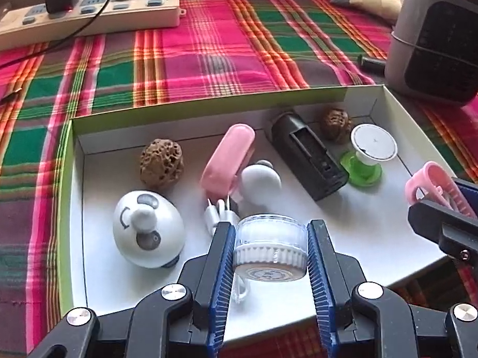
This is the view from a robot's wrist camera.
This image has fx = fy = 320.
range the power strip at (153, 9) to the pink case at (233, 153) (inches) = 9.3
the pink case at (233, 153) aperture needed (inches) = 0.8
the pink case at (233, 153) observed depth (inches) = 7.5
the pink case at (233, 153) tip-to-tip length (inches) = 2.0
